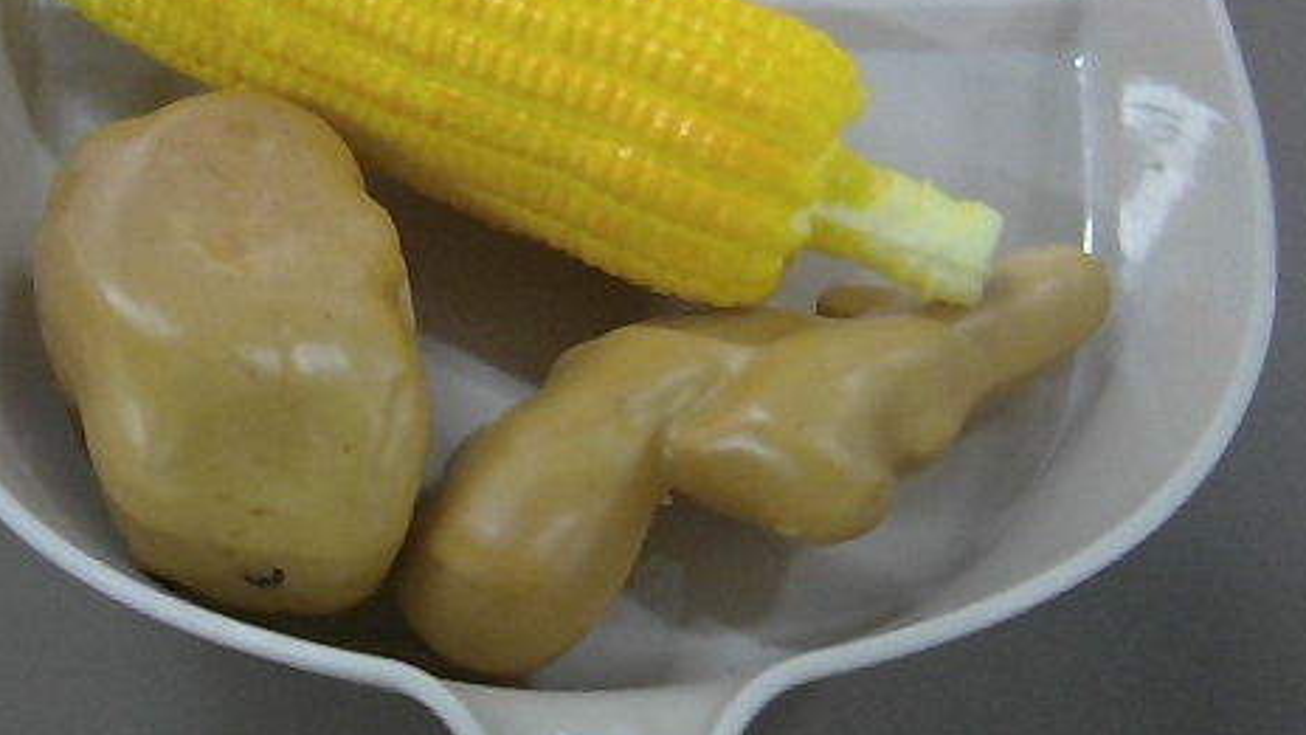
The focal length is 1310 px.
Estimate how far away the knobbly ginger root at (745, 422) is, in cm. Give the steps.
True span ~ 4.1 cm
Edge pixels: (701, 316), (793, 536)
Apparent span = sqrt((793 - 701)**2 + (536 - 316)**2) = 238 px
Distance from the camera = focal length * true span / apparent span = 1310 * 4.1 / 238 = 22.6 cm
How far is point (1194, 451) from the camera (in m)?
0.192
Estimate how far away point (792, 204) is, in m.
0.210
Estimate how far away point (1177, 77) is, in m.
0.242
